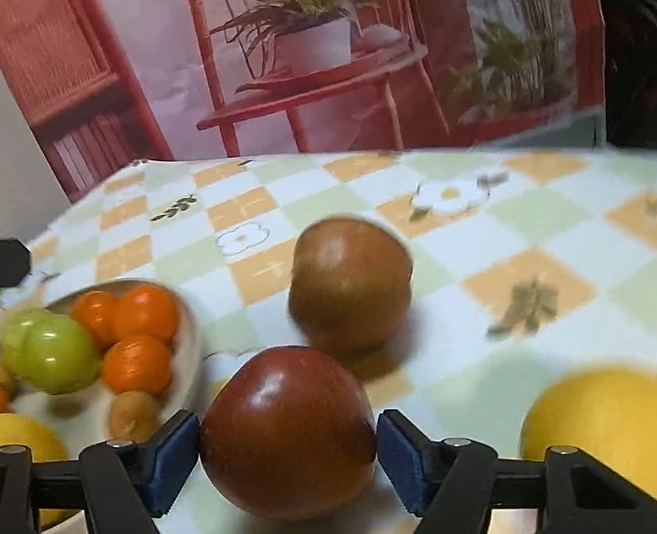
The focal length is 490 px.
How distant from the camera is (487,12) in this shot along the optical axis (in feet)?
2.85

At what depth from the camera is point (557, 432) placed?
0.405 feet

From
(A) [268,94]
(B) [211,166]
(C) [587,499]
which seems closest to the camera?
(C) [587,499]

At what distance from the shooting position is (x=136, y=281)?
0.30m

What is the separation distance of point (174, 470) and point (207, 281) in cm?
23.3

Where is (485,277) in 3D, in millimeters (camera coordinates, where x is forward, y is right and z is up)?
(259, 86, -5)

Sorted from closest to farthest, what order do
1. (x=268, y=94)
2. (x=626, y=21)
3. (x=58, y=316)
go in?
1. (x=58, y=316)
2. (x=268, y=94)
3. (x=626, y=21)

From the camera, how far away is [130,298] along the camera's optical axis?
26.0 cm

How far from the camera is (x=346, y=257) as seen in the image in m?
0.21

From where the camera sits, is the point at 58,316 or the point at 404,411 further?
the point at 58,316

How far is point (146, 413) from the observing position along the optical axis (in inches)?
8.17

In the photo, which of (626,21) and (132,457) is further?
(626,21)

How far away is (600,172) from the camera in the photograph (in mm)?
316

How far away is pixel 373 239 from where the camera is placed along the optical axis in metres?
0.22

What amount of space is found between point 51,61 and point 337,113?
520 millimetres

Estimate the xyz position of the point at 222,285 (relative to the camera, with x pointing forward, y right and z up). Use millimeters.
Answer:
(319, -70, -12)

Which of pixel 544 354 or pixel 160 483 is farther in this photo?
pixel 544 354

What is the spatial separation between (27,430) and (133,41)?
0.72 metres

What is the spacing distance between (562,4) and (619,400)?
3.570 ft

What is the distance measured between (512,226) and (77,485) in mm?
276

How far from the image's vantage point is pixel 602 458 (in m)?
0.11

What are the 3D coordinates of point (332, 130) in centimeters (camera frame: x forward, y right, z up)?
(90.1, 0.9, 25.6)

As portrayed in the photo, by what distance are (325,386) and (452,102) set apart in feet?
3.07
